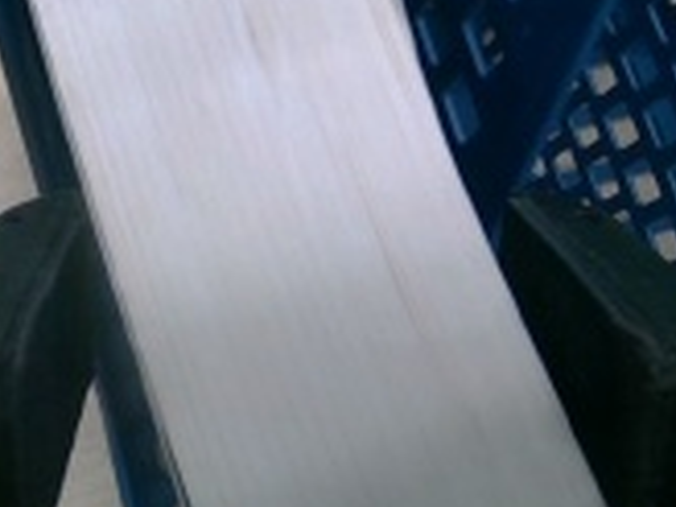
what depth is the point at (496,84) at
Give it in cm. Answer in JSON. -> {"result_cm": 16.7}
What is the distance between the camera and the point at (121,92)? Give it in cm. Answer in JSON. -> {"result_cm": 8.5}
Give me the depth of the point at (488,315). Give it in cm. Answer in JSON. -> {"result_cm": 8.7}
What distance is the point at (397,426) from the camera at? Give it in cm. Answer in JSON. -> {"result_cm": 8.3}
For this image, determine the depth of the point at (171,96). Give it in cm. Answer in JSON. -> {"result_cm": 8.6}
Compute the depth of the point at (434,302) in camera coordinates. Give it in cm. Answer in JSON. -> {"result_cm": 8.6}
